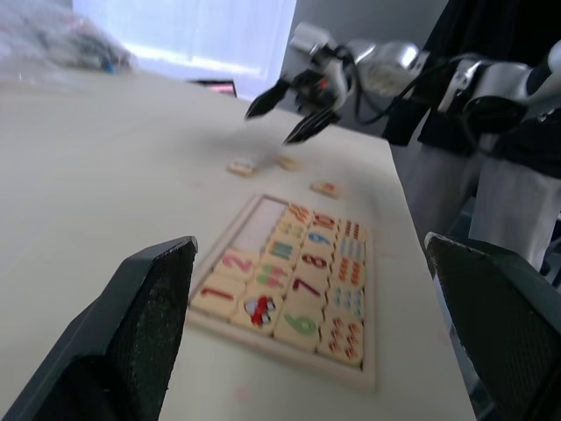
Q: Give the range difference of pixel (230, 403) relative to pixel (495, 314). Measure in meters. No need to be exact. Digits only.
A: 0.09
Q: Which one is more in the foreground, pixel (494, 268) or pixel (282, 172)?
A: pixel (494, 268)
Q: I'd like the distance from the camera to pixel (260, 110). Measure in meters. No need to be exact. Digits only.
A: 0.46
Q: How far from the camera would you say pixel (62, 93) is? Measure in meters. No need to be exact. Digits only.
A: 0.50
Q: What's the range from the camera to pixel (536, 395)? Measure in meters. No need to be exact. Digits only.
A: 0.06
Q: Distance of pixel (536, 395) relative to pixel (62, 93)? Measure in meters. No need to be exact. Digits only.
A: 0.61
Q: Determine the distance from pixel (495, 314) to pixel (282, 172). Measure in meters. No need to be exact. Digits only.
A: 0.38
